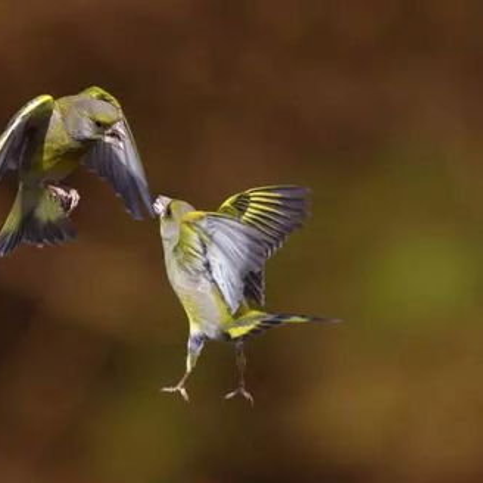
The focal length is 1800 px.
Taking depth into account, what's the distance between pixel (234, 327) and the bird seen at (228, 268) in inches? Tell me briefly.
roughly 2.4in

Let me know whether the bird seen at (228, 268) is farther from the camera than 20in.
Yes.

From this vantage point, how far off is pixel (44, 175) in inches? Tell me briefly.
It's 34.7in away.

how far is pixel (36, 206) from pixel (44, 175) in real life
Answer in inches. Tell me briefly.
Looks like 0.7in.

